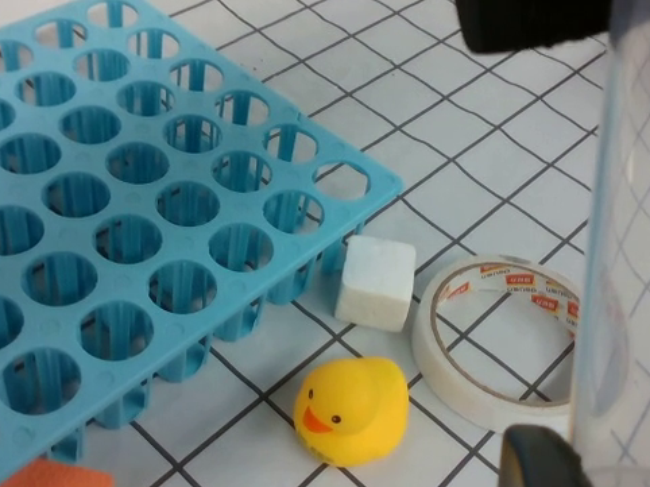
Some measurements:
What distance separates the rack at (x=163, y=219) from the spot at pixel (x=502, y=302), in millimeters? Digits only.
175
Going by depth from the camera, is the rack at (x=163, y=219) the nearer one relative to the spot at pixel (x=333, y=337)? Return a boolean.
true
What's the distance from my viewpoint to the spot at pixel (x=3, y=251), in millimeters? Digits only.
331
From this vantage point, how far off is the spot at pixel (x=409, y=398), in millimeters? Digits only.
356
From where this photo was taken, how far away is the spot at pixel (x=502, y=302), in millimeters? Digits only.
403
